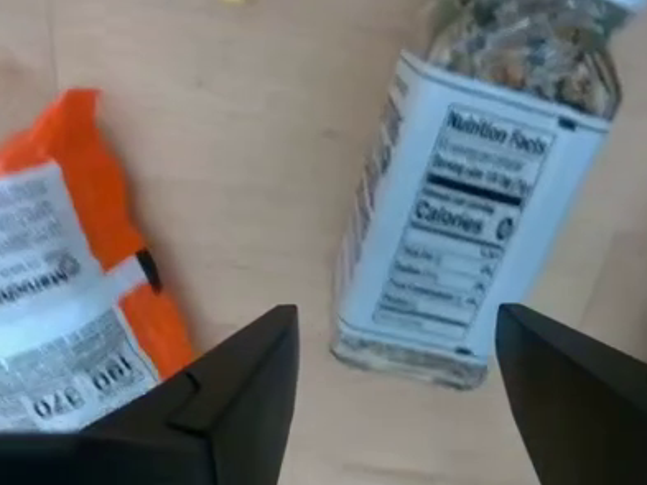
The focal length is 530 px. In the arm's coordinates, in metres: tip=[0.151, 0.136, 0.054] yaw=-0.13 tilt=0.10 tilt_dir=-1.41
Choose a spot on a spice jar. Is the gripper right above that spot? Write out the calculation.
Spice jar: pixel (504, 89)
Spot straight below the gripper: (388, 283)
Offset right in the image ≈ 0.022 m
Offset up in the image ≈ 0.044 m
Image right, in the arm's axes = (cos(yaw), sin(yaw)) = (cos(-0.13), sin(-0.13)) = (0.992, -0.130)
Image up, in the arm's axes = (-sin(yaw), cos(yaw)) = (0.130, 0.992)
Move = offset right × image right + offset up × image up = 0.022 × (0.992, -0.130) + 0.044 × (0.130, 0.992) = (0.028, 0.041) m
New position = tip + move = (0.151, 0.136) + (0.028, 0.041) = (0.179, 0.177) m
Distance to move = √(0.028² + 0.041²) = 0.050 m
Lined up (within 0.02 m)? 0.050 ≥ 0.02, so no
